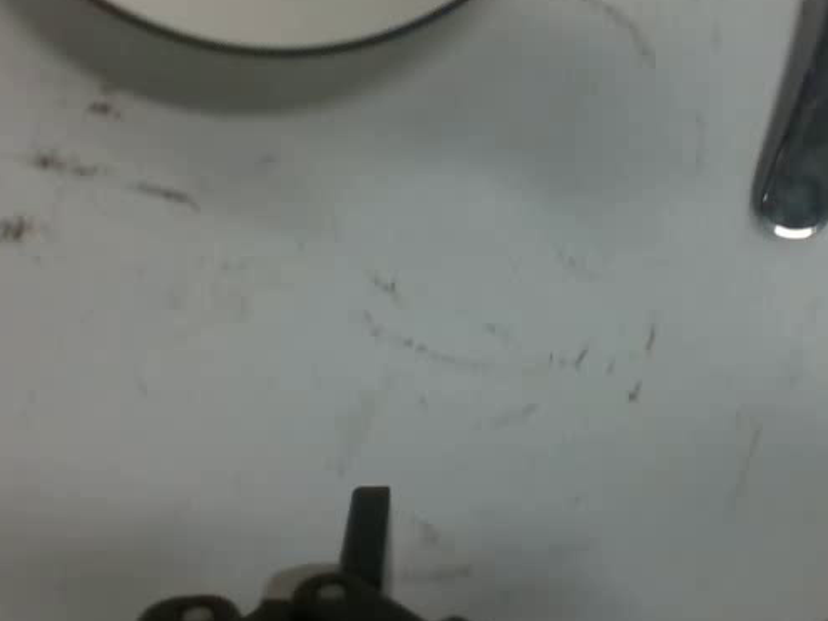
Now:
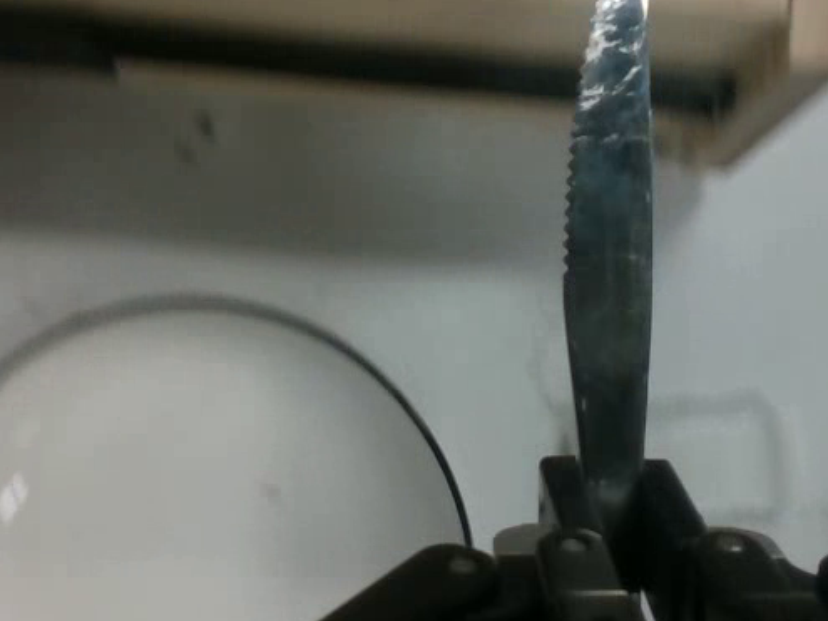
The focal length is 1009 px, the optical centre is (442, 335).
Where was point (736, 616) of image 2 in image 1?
on the gripper
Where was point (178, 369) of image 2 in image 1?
out of view
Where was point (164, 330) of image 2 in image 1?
out of view
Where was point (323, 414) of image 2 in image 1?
out of view
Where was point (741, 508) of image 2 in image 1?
out of view
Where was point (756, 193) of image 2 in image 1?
out of view
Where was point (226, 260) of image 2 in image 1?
out of view
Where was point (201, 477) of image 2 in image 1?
out of view
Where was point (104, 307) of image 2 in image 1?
out of view
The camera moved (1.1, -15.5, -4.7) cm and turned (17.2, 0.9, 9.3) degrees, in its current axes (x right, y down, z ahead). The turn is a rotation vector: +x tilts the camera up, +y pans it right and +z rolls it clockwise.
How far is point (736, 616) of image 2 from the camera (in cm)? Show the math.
Same point in image 1: it moves with the camera, so can't triangulate
Depth ≈ 11.7 cm
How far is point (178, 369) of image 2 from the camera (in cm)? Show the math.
Same point in image 1: out of view, so can't triangulate
Depth ≈ 36.0 cm
